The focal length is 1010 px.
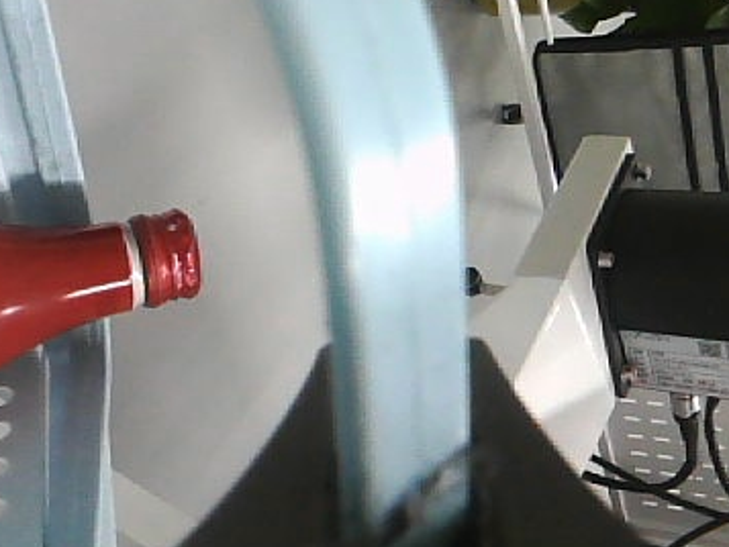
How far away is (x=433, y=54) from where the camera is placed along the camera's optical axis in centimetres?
7.9

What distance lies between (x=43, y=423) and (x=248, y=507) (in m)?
0.24

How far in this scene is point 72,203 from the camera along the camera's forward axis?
12.80 inches

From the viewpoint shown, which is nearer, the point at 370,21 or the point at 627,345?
the point at 370,21

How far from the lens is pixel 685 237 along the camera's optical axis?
421 millimetres

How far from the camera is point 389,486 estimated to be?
8.4cm

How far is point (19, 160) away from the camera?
1.033 feet

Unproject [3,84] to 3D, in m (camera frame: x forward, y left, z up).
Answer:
(0.302, 0.108, 0.057)

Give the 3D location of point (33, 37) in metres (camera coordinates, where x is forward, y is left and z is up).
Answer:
(0.299, 0.099, 0.071)

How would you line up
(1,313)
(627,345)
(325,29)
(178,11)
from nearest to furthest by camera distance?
(325,29), (1,313), (627,345), (178,11)

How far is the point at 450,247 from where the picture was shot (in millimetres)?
82

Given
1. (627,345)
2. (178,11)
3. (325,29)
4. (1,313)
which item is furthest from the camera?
(178,11)

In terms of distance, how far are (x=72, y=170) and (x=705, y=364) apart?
27.3 cm

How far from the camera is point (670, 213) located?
43.0 centimetres

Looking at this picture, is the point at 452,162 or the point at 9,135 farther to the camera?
the point at 9,135

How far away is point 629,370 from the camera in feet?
1.51

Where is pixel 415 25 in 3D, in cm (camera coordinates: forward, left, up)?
(7.8, -0.4, 2.0)

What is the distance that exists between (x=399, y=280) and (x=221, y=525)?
0.077 feet

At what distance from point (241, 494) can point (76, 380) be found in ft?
0.79

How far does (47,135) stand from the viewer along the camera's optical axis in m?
0.32

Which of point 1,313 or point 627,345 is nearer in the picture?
point 1,313

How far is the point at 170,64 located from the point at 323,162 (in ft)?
4.38
